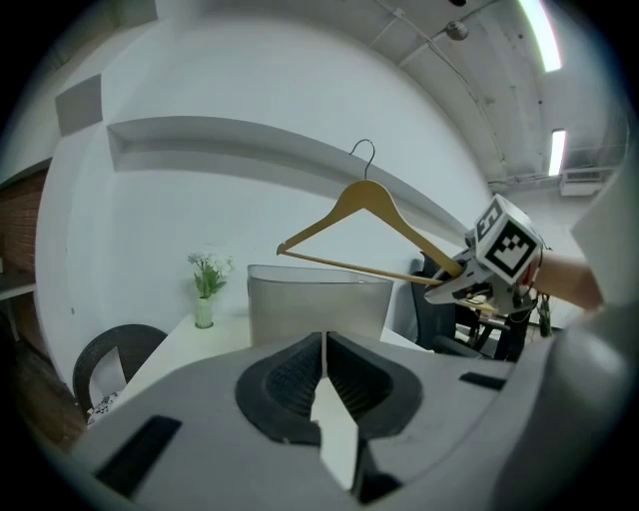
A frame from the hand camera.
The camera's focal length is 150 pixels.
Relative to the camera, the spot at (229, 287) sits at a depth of fifty-five centimetres.
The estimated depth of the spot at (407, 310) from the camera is one hundred two centimetres.
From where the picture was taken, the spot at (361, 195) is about seventeen centimetres away.
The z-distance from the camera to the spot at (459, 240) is one hundred forty-seven centimetres.
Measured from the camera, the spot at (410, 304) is one hundred three centimetres away.
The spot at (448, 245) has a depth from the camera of one hundred thirty-one centimetres.
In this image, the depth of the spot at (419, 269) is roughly one hundred six centimetres.
